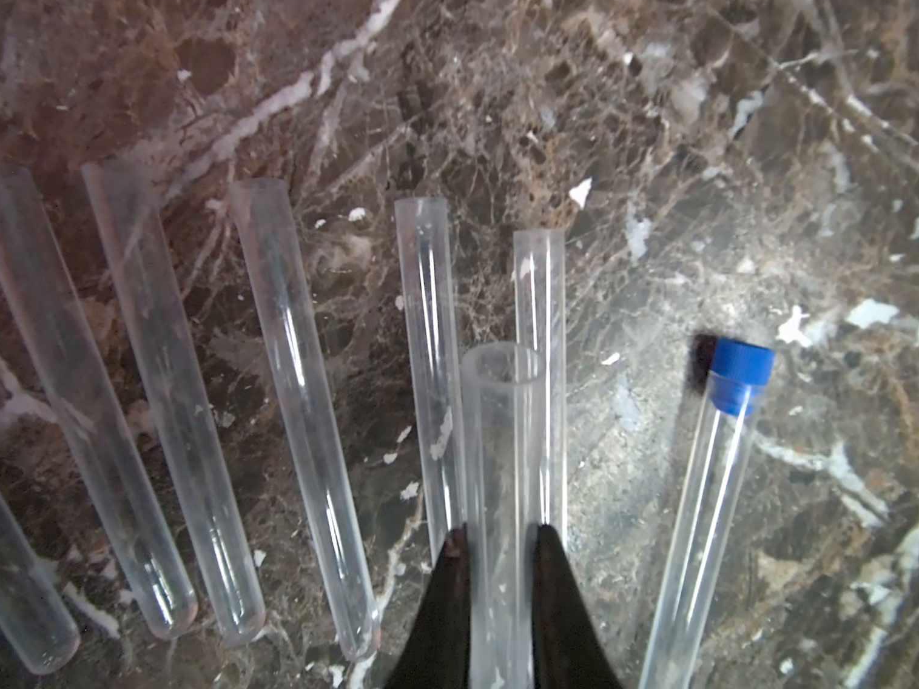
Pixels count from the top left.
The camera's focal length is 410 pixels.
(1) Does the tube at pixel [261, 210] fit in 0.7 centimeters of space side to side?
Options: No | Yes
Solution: No
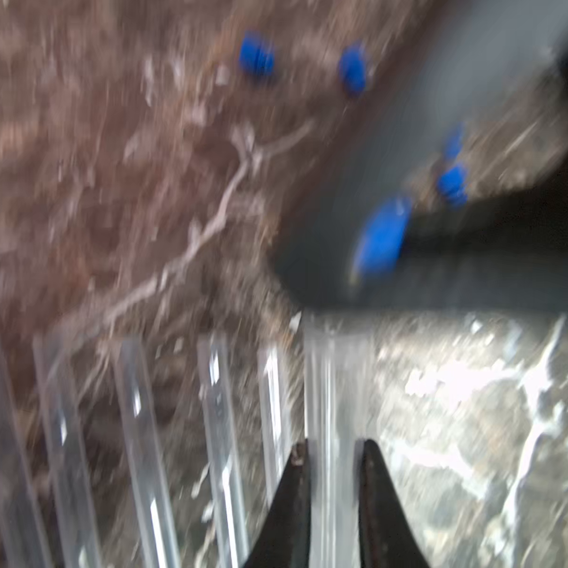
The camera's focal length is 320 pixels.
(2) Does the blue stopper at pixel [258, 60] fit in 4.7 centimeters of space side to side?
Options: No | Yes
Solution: Yes
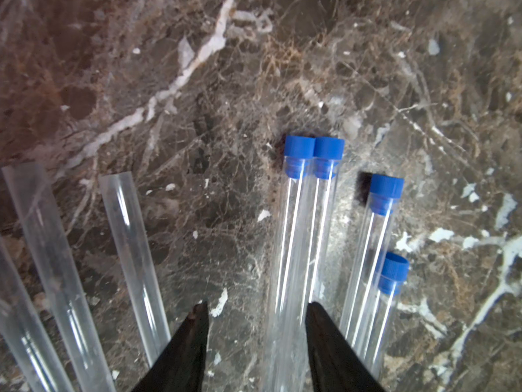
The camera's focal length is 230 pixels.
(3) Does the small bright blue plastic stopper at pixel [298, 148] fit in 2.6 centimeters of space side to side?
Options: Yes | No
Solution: Yes
